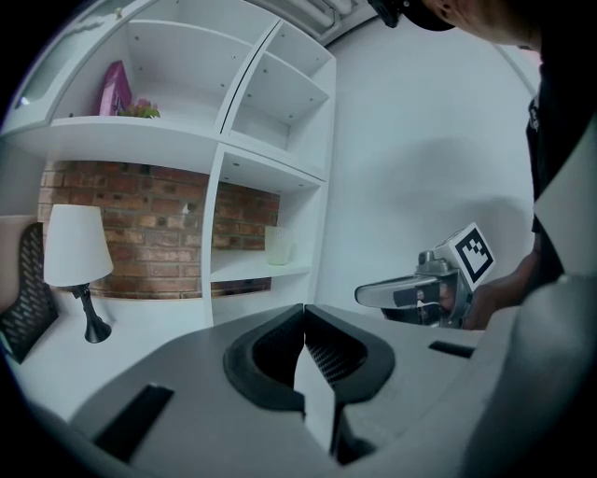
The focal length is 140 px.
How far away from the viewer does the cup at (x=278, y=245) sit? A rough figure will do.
approx. 34 centimeters

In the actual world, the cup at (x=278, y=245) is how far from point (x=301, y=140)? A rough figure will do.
approx. 40 centimeters

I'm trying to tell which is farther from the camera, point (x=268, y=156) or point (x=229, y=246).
point (x=229, y=246)

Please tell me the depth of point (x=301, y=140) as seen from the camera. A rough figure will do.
approx. 47 centimeters

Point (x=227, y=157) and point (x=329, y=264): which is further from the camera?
point (x=329, y=264)

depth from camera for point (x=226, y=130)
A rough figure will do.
approx. 21 centimeters

